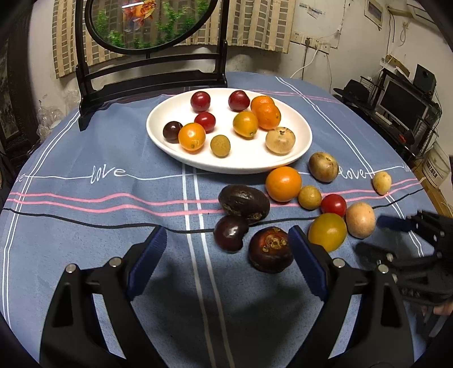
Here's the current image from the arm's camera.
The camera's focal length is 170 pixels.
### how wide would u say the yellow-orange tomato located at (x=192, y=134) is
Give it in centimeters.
I'd put it at 3.5 centimeters.

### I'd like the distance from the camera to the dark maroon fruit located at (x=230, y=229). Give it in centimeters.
I'd estimate 13.9 centimeters.

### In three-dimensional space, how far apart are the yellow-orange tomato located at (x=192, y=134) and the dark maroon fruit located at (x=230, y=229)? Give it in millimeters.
That's roughly 124 millimeters.

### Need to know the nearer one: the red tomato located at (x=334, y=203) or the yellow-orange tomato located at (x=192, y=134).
Going with the red tomato.

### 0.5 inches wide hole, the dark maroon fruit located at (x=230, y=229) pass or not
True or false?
false

